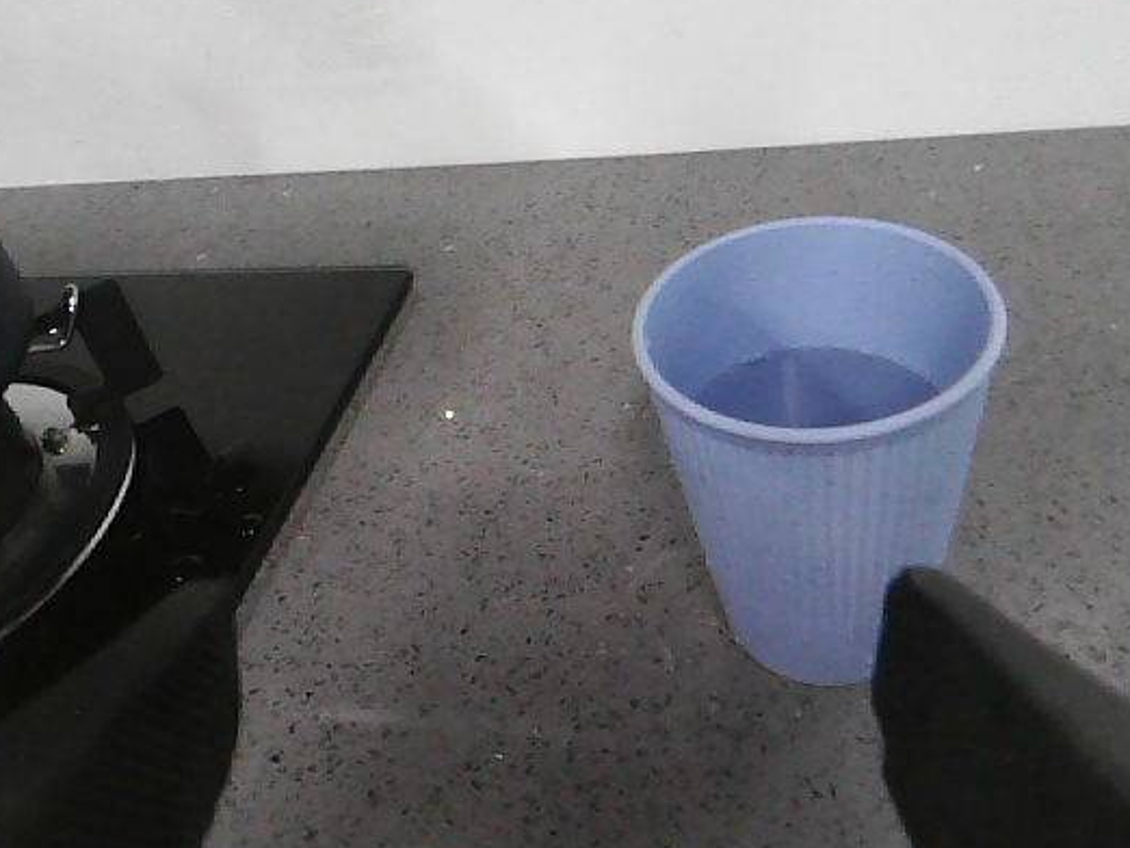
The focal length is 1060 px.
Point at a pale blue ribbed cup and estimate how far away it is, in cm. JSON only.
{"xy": [819, 438], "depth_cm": 21.3}
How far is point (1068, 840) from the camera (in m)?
0.077
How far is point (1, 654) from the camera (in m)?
0.344
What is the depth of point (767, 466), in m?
0.223
